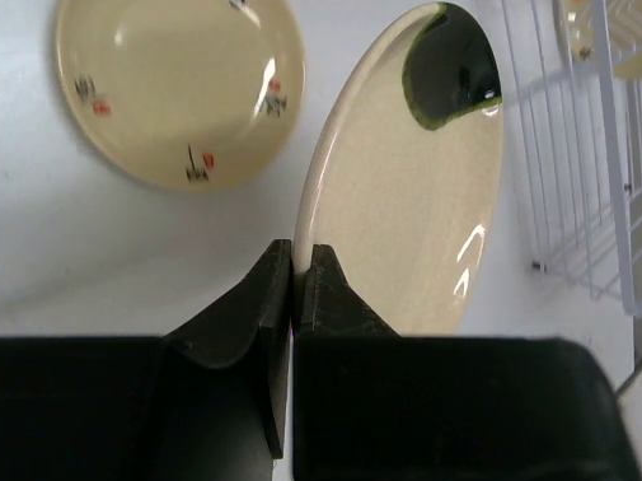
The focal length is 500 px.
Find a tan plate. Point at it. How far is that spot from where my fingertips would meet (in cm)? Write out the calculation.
Where the fingertips would meet: pixel (303, 254), depth ≈ 14.9 cm
Tan plate: pixel (182, 59), depth ≈ 29.5 cm
Ahead = object depth - fingertip depth = 29.5 - 14.9 = 14.6 cm
Right of the fingertips ≈ -7.7 cm
Down from the fingertips ≈ -9.9 cm
Distance = √(ahead² + right² + down²) = √(14.6² + (-7.7)² + (-9.9)²) = 19.2 cm
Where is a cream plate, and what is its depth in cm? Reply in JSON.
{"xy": [399, 194], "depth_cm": 20.2}
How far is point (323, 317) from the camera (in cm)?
8.8
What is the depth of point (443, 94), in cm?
20.3
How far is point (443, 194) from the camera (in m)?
0.224
